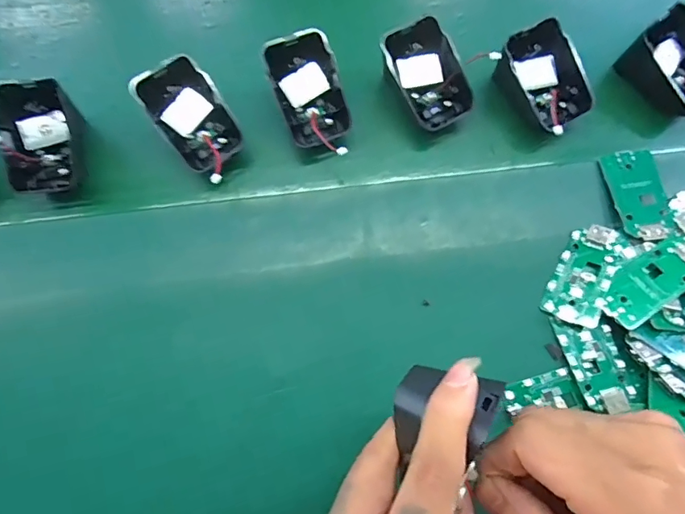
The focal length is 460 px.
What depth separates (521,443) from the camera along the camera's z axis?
0.175m

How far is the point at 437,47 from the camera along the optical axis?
304mm

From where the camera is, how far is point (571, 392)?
0.272 m

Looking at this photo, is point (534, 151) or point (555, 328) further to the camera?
point (534, 151)

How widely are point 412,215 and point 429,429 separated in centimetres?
15.8

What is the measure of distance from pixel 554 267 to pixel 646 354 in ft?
0.230

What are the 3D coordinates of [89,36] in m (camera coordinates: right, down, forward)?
(-0.191, -0.166, 0.343)

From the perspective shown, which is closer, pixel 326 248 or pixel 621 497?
pixel 621 497

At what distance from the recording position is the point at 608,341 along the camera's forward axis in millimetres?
278

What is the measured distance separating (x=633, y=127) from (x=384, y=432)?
0.287m

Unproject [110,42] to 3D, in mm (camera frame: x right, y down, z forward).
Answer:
(-176, -163, 346)

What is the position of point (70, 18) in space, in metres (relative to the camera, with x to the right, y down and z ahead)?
(-0.207, -0.182, 0.347)

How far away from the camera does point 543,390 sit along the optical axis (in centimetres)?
27.7

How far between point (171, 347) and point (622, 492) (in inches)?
15.45

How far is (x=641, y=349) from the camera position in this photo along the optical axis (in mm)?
266

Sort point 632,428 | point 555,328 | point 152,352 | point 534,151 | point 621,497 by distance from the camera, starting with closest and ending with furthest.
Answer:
point 621,497 < point 632,428 < point 555,328 < point 534,151 < point 152,352

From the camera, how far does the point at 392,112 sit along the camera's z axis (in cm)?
34.0

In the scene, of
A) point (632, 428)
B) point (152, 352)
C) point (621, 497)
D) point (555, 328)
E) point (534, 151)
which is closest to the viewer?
point (621, 497)

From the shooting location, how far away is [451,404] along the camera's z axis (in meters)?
0.172

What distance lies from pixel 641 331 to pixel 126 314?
16.08 inches

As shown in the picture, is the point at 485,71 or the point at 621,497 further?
the point at 485,71

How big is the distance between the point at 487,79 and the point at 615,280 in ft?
0.545

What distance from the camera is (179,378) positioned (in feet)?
1.463
